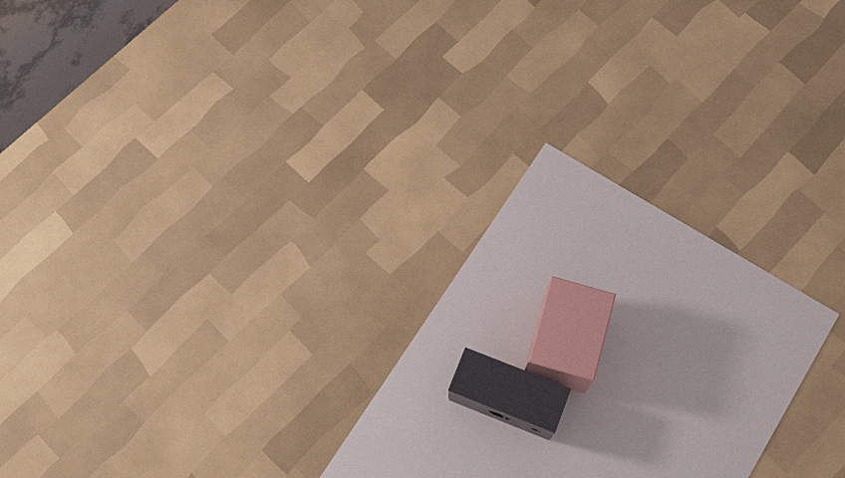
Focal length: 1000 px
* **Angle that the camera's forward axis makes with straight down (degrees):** 18
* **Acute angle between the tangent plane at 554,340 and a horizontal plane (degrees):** 0
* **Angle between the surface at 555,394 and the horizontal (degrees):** 0
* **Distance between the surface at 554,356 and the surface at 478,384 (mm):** 59
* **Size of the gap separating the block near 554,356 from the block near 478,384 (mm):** 5
